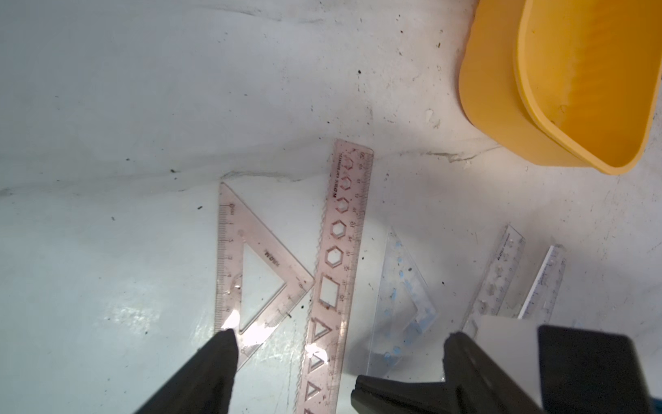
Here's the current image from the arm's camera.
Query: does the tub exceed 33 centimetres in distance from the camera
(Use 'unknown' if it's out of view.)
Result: No.
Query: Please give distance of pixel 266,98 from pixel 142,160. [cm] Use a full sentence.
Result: The vector from pixel 266,98 to pixel 142,160 has a length of 7.7 centimetres.
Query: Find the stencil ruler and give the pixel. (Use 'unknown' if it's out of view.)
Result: 342,247
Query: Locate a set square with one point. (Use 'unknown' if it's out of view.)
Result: 231,256
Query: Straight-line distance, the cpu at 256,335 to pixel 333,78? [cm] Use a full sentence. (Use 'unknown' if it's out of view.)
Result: unknown
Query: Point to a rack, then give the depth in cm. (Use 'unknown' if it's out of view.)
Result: unknown
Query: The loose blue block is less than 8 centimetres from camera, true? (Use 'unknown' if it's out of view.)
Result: unknown
